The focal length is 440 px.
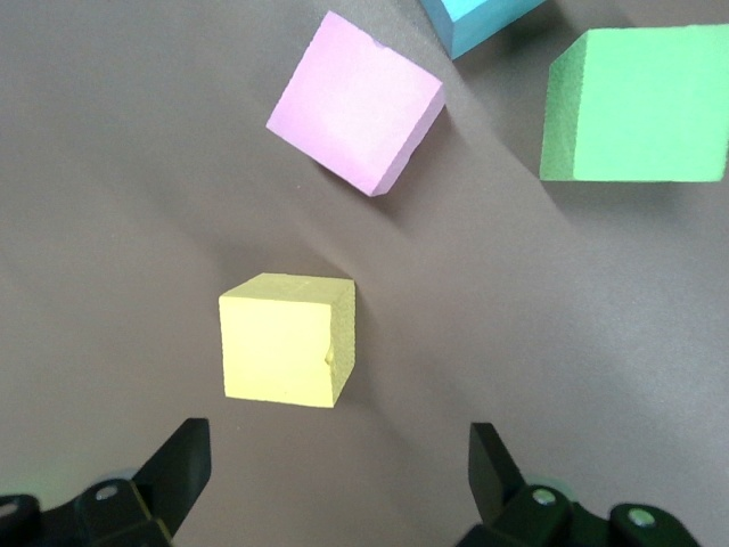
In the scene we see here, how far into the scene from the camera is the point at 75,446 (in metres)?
0.350

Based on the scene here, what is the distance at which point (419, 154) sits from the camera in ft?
0.848

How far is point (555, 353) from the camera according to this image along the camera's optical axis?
0.270m

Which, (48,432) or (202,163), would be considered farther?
(48,432)

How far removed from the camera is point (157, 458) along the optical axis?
0.121 meters

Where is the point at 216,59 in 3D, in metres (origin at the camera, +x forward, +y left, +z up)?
(0.267, 0.092, 0.133)

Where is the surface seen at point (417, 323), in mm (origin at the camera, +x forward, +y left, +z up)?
(280, -31, -28)

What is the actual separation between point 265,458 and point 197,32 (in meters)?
0.288

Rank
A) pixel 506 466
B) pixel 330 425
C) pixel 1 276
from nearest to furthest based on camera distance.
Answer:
pixel 506 466
pixel 330 425
pixel 1 276

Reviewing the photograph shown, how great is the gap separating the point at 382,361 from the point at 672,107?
20.3cm

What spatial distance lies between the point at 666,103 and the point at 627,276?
10.5 centimetres

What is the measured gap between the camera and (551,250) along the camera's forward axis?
0.257 meters

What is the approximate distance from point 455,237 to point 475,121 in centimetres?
6.7

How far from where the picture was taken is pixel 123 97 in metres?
0.282

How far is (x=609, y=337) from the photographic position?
0.262 meters

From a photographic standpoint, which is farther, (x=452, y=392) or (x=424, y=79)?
(x=452, y=392)

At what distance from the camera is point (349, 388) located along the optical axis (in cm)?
29.9

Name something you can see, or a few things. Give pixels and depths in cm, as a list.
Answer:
- pink block (355, 103): 20.3 cm
- yellow block (287, 339): 23.4 cm
- green block (635, 105): 18.2 cm
